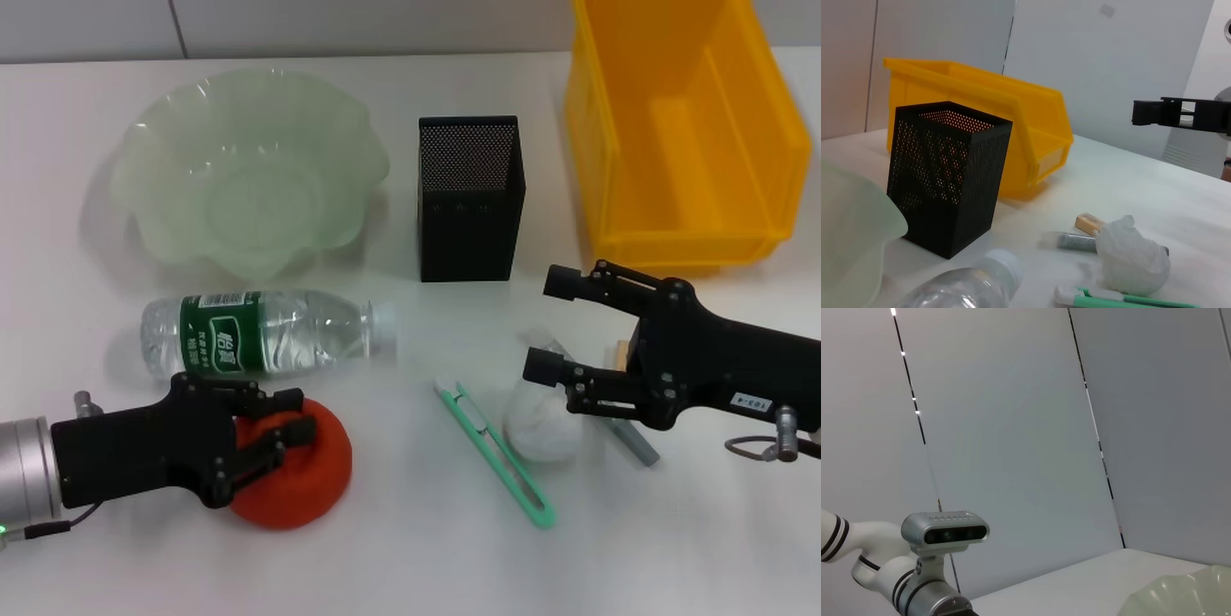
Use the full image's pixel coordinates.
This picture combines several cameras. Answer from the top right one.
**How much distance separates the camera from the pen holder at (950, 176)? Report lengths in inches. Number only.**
11.9

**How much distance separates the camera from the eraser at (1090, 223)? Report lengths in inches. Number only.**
16.1

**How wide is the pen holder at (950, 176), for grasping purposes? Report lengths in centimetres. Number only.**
9.7

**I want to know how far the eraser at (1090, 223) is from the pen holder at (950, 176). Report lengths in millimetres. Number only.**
175

